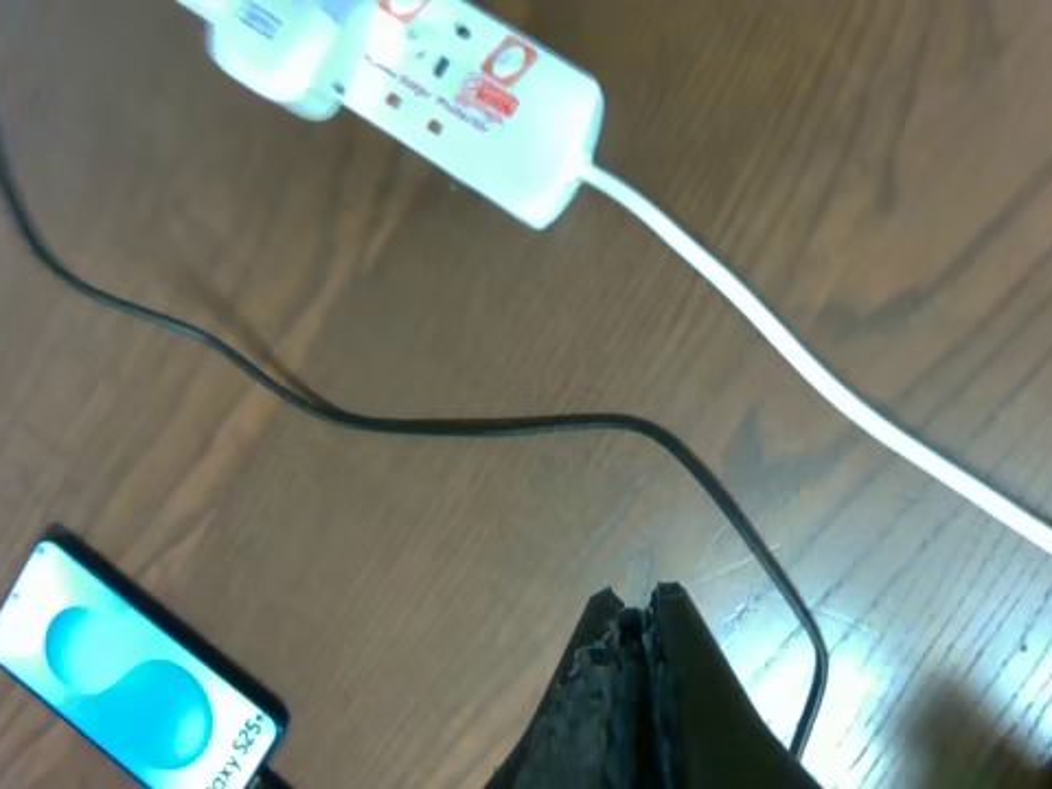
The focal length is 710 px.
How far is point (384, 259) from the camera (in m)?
0.327
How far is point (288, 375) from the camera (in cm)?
33.6
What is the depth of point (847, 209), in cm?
29.7
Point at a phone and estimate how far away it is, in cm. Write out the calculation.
Position in the image: (90, 645)
Opposite edges: (86, 734), (178, 620)
Apparent size = sqrt((178 - 86)**2 + (734 - 620)**2) = 146 px
Physical size ~ 7.3 cm
Distance = focal length * physical size / apparent size = 710 * 7.3 / 146 = 35.5 cm
